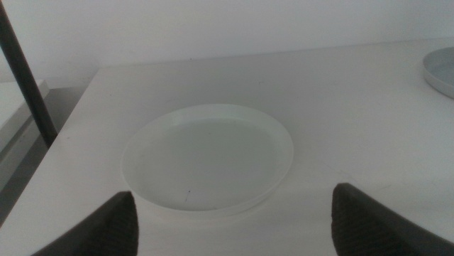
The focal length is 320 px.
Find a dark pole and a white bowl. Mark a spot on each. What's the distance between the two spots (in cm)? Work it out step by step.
Dark pole: pixel (28, 74), depth ≈ 38.6 cm
White bowl: pixel (207, 156), depth ≈ 36.8 cm
Gap across the image ≈ 23.7 cm
Depth gap = 38.6 - 36.8 = 1.8 cm
Distance = √(gap across the image² + depth gap²) = √(23.7² + 1.8²) = 23.8 cm
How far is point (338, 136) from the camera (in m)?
0.387
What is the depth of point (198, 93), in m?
0.511
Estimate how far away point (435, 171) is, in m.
0.323
